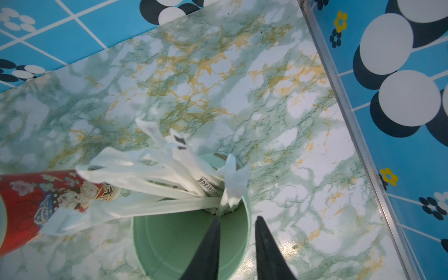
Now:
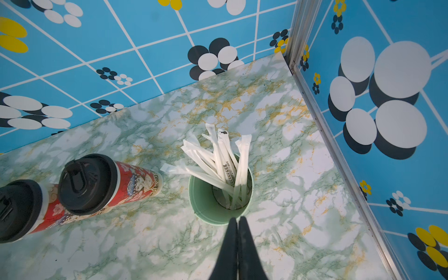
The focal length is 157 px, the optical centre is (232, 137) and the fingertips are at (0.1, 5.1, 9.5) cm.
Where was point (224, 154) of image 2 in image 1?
[194, 170]
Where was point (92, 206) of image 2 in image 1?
out of view
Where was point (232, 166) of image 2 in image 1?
[211, 180]
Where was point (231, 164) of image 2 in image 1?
[210, 179]
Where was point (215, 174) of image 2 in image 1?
[185, 193]
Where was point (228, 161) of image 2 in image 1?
[204, 176]
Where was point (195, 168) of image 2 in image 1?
[140, 201]
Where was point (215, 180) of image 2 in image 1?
[185, 203]
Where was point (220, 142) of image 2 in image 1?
[179, 159]
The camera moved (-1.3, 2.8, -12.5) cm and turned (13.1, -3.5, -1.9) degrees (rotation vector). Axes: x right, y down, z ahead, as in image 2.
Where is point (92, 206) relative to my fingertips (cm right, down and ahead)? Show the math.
Match in image 1: out of view, so can't triangulate
Depth by eye ≈ 23.7 cm
Right of the camera ≈ -21.4 cm
Down from the camera ≈ 9.9 cm
From the fingertips = (right, down, depth) - fingertips = (-21.4, 9.9, 23.7) - (0.1, 5.1, 9.5) = (-21.5, 4.8, 14.2) cm
Between the fingers? no
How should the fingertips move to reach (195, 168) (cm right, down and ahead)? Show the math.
Match in image 1: (140, 201)
Lens distortion: small
Corrected for the turn = (140, 201) rotated by (-13.1, 3.5, 1.9) degrees = (139, 241)
Parallax in y = 241 - 168 = 73 px
Pixels from centre = 241 - 137 = 104 px
Depth = (focal length * move down - pixels from centre * move ahead) / parallax = (157 * 2.8 - 104 * (-12.5)) / 73 = (439.6 - (-1300)) / 73 = 1739.6 / 73 = 23.8 cm
Right of the camera ≈ -5.7 cm
Down from the camera ≈ 4.5 cm
From the fingertips = (right, down, depth) - fingertips = (-5.7, 4.5, 23.8) - (0.1, 5.1, 9.5) = (-5.8, -0.6, 14.3) cm
Between the fingers? no
